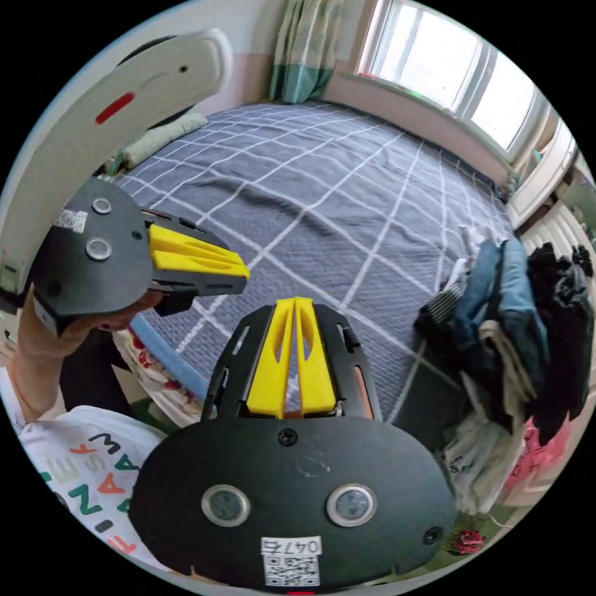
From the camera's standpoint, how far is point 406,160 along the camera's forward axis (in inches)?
25.36

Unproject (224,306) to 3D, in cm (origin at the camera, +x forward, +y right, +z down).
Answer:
(28.3, -12.3, 1.4)

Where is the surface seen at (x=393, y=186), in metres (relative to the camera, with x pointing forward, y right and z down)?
(0.500, 0.332, -0.392)

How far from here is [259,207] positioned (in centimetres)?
37.8

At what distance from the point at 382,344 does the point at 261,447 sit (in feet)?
0.963

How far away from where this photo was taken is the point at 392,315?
0.308m

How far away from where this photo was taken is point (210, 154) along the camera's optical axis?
1.544 ft

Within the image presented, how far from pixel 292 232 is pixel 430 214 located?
48.7cm

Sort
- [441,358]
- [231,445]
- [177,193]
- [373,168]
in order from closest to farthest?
1. [231,445]
2. [441,358]
3. [177,193]
4. [373,168]

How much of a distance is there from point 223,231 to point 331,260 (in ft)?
0.766

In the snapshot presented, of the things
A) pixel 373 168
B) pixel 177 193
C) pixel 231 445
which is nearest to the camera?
pixel 231 445

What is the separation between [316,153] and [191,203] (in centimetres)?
46.6

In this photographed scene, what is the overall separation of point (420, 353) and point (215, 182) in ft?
2.088

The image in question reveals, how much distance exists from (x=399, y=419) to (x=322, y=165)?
696mm

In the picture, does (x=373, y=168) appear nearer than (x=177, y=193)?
No

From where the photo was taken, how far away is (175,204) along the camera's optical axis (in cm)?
36.1

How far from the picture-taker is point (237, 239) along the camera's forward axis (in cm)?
33.7

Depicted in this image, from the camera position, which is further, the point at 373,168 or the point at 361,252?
the point at 373,168

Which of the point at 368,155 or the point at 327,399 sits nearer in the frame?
the point at 327,399

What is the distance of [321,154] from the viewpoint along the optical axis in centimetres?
51.9

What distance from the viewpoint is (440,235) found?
0.421 meters

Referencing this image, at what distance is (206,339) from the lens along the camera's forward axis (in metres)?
0.258

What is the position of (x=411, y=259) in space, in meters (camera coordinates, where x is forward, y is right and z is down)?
(0.369, 0.272, -0.094)
